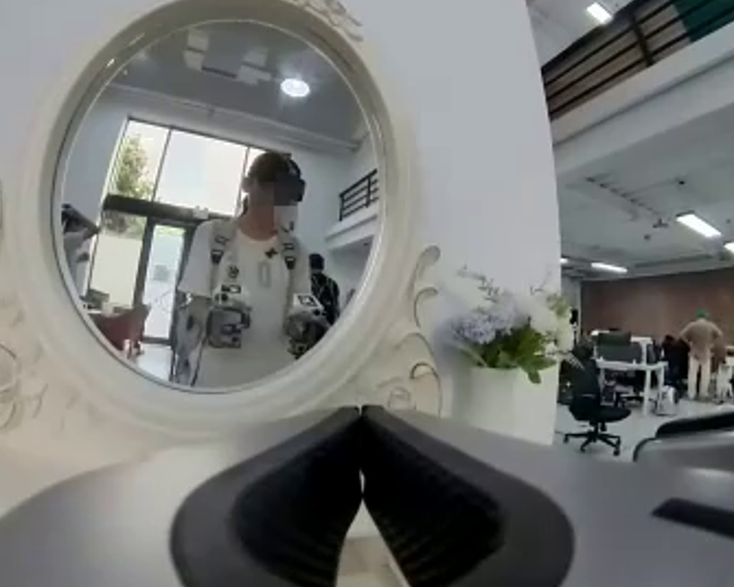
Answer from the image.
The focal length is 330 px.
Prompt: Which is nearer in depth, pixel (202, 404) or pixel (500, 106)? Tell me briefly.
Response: Between pixel (202, 404) and pixel (500, 106), the one that comes first in depth is pixel (202, 404).

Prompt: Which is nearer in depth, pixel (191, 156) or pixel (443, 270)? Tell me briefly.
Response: Between pixel (191, 156) and pixel (443, 270), the one that comes first in depth is pixel (191, 156).

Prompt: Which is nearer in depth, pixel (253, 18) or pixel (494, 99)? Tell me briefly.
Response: Between pixel (253, 18) and pixel (494, 99), the one that comes first in depth is pixel (253, 18).

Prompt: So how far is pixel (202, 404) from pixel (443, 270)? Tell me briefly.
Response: Pixel (202, 404) and pixel (443, 270) are 38.4 centimetres apart.

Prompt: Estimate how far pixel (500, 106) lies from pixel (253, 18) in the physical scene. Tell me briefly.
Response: Going straight from pixel (253, 18) to pixel (500, 106) covers 51.5 centimetres.

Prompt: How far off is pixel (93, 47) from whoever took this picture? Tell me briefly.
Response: In this image, the depth of pixel (93, 47) is roughly 27.3 centimetres.

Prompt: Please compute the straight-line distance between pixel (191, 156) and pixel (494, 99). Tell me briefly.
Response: The distance of pixel (191, 156) from pixel (494, 99) is about 59.3 centimetres.

